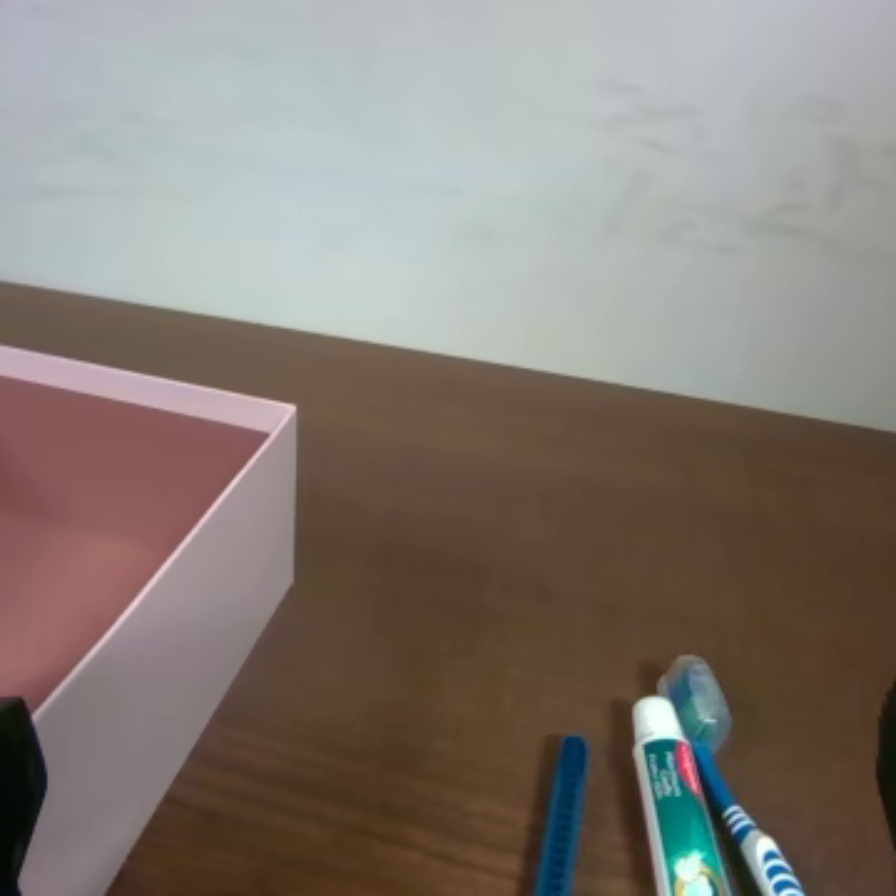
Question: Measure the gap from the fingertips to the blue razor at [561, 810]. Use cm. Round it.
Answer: approx 21 centimetres

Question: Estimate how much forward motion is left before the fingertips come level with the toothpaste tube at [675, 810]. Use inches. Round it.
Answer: About 5 inches.

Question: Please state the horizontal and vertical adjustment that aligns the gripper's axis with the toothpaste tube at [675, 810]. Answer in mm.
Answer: Move the gripper 81 millimetres to the right and 150 millimetres down.

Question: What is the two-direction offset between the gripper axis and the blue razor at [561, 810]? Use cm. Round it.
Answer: The in-plane displacement from the gripper axis to the blue razor at [561, 810] amounts to 5 centimetres to the right and 16 centimetres down.

